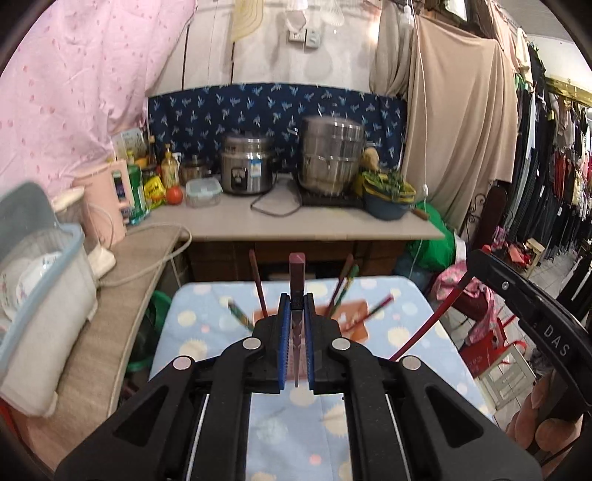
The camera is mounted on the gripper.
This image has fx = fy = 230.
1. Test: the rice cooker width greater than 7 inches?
yes
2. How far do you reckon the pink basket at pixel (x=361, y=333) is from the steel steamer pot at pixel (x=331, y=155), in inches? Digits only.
27.1
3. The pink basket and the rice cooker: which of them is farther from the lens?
rice cooker
